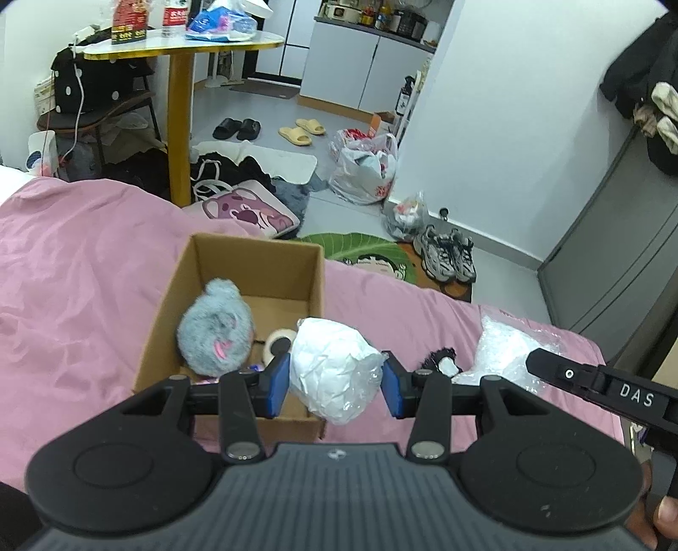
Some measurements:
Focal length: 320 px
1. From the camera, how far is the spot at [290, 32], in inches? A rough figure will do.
84 inches.
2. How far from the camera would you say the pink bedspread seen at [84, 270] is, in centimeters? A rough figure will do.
34 centimeters.
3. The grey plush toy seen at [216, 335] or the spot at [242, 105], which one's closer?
The grey plush toy seen at [216, 335].
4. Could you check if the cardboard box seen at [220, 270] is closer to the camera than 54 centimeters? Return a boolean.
True
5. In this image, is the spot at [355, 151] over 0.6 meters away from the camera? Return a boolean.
True
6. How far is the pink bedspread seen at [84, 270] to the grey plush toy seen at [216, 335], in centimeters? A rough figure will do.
26 centimeters.
